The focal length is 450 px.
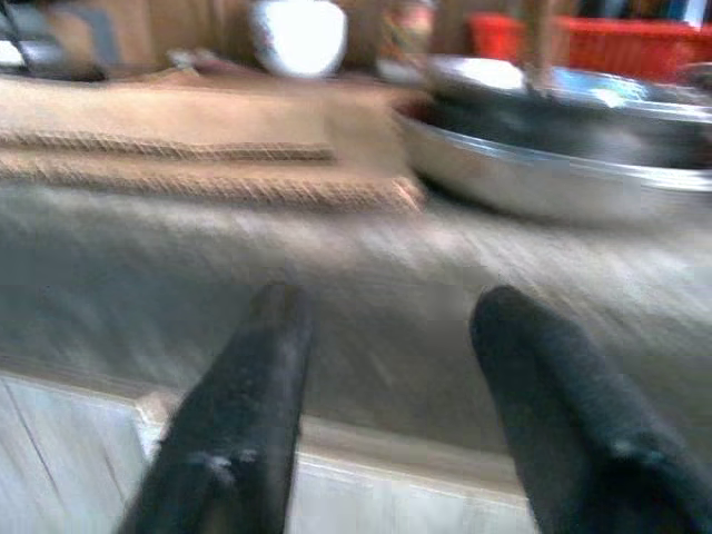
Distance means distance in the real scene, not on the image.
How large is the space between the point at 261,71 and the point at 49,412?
454 millimetres

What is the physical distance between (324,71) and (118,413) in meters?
0.460

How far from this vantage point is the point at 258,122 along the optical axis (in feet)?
0.891

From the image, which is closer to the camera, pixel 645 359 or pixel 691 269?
pixel 645 359

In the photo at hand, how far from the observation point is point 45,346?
7.26 inches

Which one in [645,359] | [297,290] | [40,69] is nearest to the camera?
[297,290]

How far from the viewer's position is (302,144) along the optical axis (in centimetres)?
24.0

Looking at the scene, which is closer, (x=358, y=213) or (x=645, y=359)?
(x=645, y=359)

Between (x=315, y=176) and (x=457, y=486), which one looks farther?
(x=315, y=176)

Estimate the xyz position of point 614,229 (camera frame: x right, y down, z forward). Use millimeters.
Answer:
(98, -12, 170)

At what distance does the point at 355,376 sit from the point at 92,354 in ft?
0.354

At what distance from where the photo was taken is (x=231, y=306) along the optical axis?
150 millimetres

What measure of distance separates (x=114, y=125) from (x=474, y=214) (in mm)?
201

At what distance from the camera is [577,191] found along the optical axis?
153 millimetres

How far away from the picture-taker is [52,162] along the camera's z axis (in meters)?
0.198

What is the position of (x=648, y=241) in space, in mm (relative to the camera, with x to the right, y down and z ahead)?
(108, -7, 167)

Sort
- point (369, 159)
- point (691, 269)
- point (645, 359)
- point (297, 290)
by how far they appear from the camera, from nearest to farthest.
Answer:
point (297, 290) < point (645, 359) < point (691, 269) < point (369, 159)

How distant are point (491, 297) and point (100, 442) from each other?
198 millimetres

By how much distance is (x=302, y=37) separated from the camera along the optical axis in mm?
505

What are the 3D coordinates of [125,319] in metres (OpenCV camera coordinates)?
(-0.084, 0.021, 0.165)

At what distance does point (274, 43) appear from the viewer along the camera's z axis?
1.672ft

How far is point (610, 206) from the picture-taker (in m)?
0.156

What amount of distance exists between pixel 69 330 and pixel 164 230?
0.059 metres
